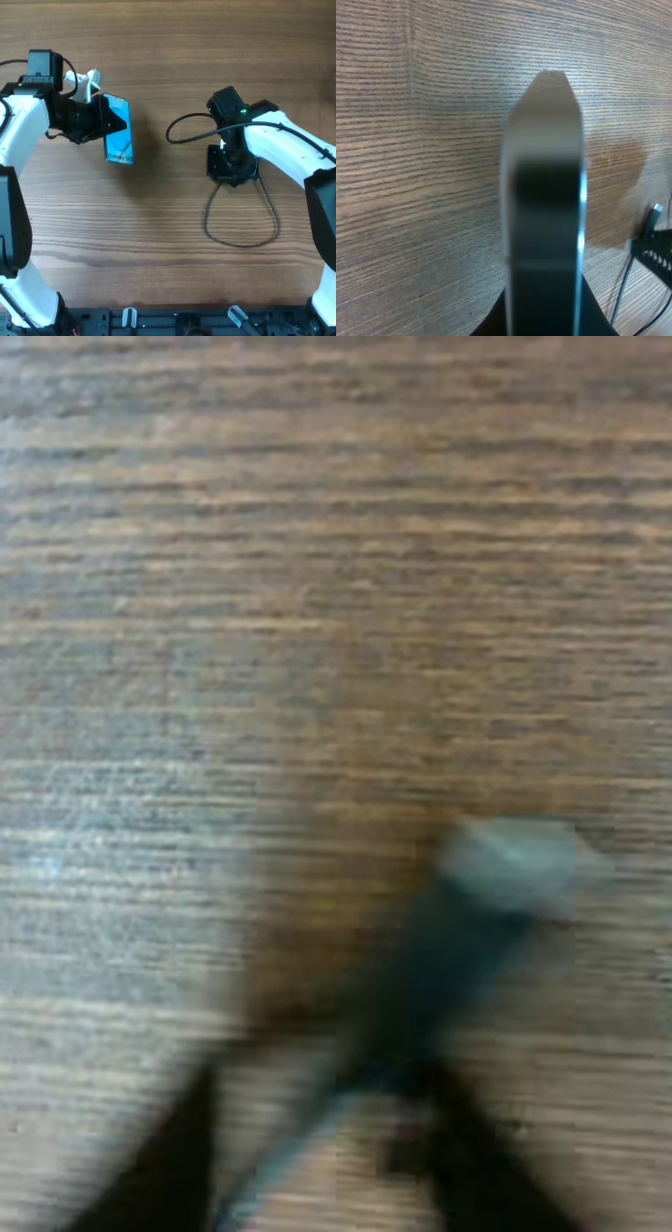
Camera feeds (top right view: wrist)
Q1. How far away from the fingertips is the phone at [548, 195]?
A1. Approximately 2.1 inches.

